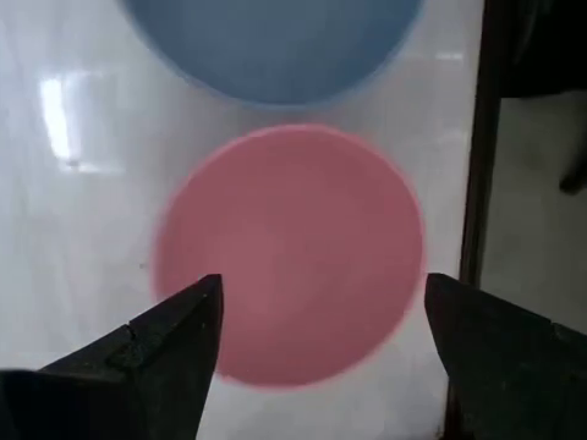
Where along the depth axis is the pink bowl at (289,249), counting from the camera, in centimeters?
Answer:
27.3
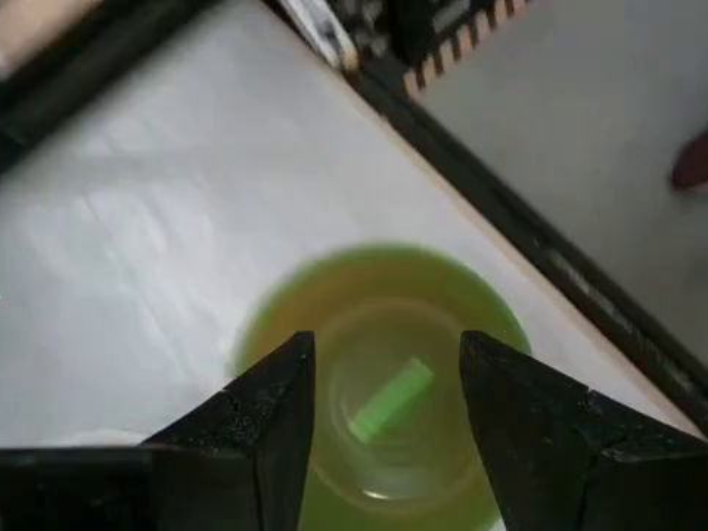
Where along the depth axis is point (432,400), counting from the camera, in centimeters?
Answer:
21.9
